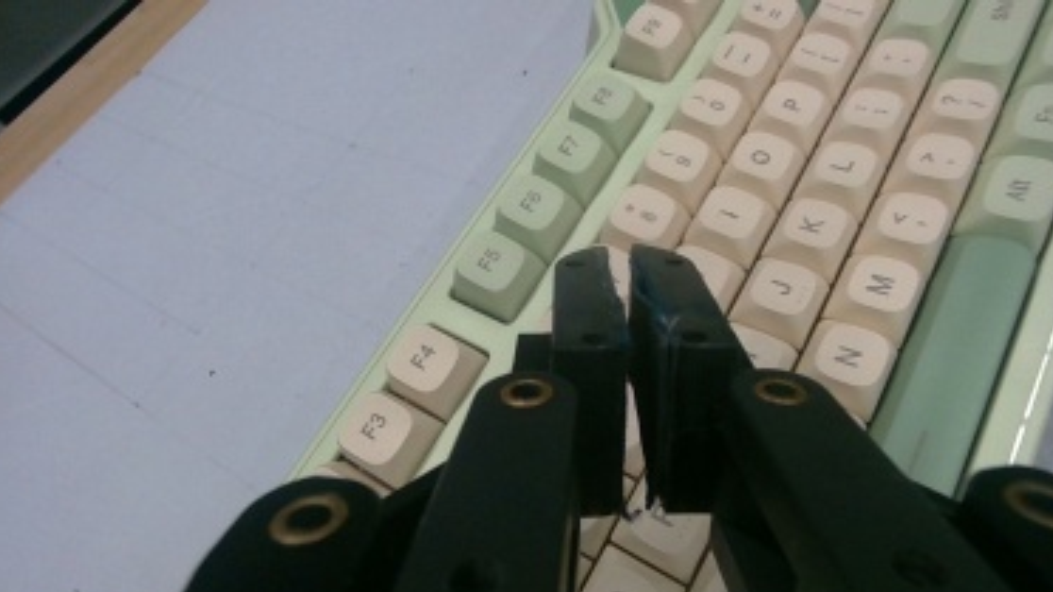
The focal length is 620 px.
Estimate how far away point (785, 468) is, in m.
0.062
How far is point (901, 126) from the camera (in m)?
0.153
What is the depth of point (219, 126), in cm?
26.5
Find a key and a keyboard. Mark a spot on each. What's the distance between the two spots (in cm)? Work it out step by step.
Key: at (434, 363), depth ~ 14.1 cm
Keyboard: at (867, 148), depth ~ 14.9 cm
Gap in the image plane ~ 11.6 cm
Depth gap = 14.9 - 14.1 = 0.8 cm
Total distance = sqrt(gap in the image plane**2 + depth gap**2) = sqrt(11.6**2 + 0.8**2) = 11.6 cm
